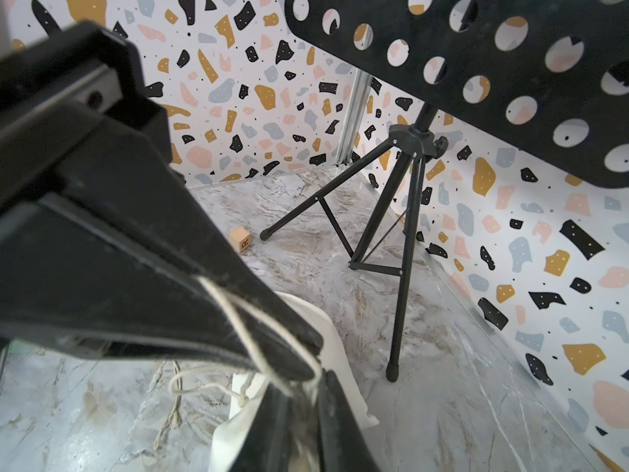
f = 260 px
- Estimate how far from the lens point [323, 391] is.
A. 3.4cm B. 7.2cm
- B
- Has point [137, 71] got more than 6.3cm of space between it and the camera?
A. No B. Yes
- B
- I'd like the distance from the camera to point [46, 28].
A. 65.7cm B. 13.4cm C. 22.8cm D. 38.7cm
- D
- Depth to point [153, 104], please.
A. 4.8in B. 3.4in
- B
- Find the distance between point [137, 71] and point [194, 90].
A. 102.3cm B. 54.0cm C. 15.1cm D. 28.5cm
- B
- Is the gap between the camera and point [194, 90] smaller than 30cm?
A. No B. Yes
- A
